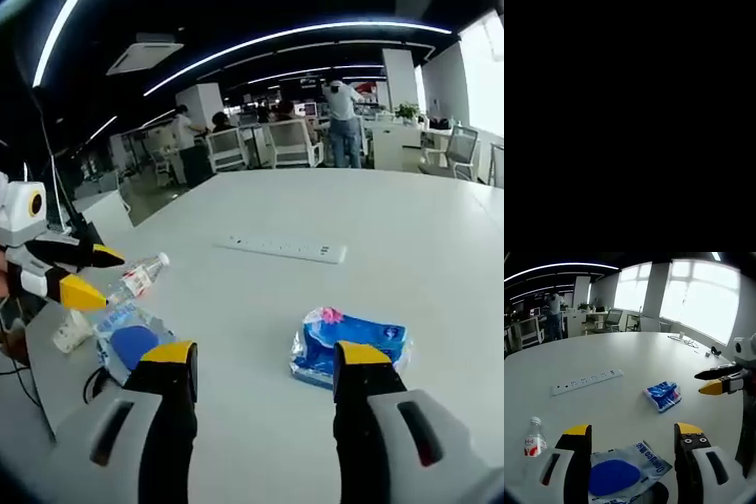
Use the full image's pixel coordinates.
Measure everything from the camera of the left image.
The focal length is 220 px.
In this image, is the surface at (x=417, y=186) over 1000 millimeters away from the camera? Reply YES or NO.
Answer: NO
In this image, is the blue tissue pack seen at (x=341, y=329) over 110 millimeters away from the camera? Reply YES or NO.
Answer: YES
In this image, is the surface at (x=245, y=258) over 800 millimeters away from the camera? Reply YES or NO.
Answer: NO
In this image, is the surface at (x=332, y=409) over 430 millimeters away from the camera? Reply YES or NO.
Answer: NO
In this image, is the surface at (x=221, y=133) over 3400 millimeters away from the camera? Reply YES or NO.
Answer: NO
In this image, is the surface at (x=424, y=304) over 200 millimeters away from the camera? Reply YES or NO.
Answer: YES
